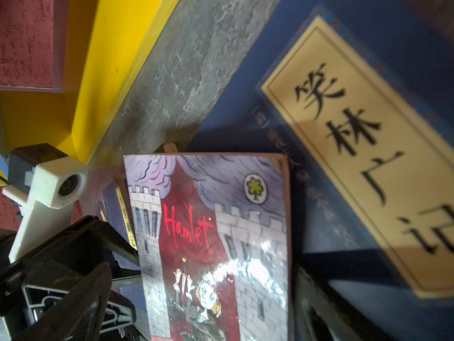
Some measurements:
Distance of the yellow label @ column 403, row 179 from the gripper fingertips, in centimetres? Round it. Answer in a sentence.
From the fingertips, the distance to the yellow label @ column 403, row 179 comes to 9 cm.
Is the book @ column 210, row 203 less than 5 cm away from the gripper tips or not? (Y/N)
Y
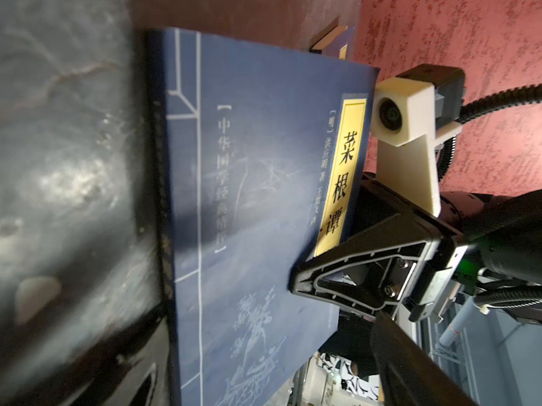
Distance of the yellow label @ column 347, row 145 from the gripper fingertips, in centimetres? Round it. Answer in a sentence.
From the fingertips, the distance to the yellow label @ column 347, row 145 comes to 10 cm.
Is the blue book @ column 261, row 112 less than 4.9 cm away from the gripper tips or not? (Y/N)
N
